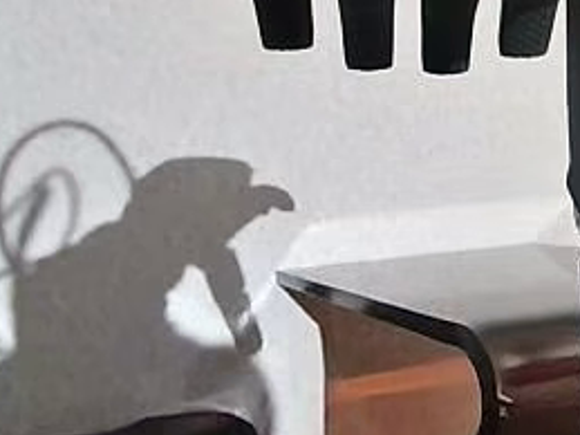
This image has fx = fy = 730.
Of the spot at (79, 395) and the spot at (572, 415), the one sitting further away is the spot at (79, 395).
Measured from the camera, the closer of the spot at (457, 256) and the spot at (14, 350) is the spot at (14, 350).
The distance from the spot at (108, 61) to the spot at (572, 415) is 19 inches.
